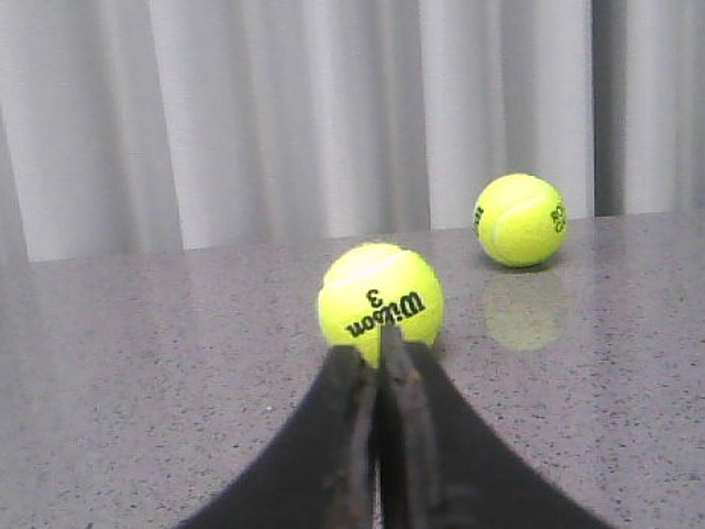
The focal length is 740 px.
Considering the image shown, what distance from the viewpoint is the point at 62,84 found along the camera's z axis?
0.647 meters

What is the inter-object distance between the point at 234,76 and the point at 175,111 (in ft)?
0.197

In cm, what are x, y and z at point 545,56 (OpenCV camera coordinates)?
(16.4, -17.6, 62.0)

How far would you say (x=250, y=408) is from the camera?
37.9cm

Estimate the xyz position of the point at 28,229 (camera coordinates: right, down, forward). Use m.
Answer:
(-0.294, -0.032, 0.686)

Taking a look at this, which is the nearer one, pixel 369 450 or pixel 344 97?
pixel 369 450

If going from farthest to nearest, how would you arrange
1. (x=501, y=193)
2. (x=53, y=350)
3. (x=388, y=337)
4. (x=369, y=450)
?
(x=501, y=193) → (x=53, y=350) → (x=388, y=337) → (x=369, y=450)

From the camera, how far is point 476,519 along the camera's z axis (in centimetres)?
7.0

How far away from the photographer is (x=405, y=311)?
0.374m

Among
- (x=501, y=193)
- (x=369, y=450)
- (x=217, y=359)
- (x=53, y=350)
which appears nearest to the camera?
(x=369, y=450)

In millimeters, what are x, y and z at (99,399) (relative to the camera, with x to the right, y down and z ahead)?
(-134, 71, 406)

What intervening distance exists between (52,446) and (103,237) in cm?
36.2

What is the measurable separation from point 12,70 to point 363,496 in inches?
25.30

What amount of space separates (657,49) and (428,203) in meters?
0.232

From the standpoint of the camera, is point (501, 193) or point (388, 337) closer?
point (388, 337)

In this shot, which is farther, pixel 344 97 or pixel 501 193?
pixel 344 97

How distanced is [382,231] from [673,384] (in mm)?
362

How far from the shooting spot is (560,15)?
0.603 meters

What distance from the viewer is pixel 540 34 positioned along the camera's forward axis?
24.25 inches

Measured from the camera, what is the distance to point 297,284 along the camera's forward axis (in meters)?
0.558

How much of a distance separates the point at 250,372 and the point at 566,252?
0.271 m

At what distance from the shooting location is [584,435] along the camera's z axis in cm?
32.2

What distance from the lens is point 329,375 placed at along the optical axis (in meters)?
0.109
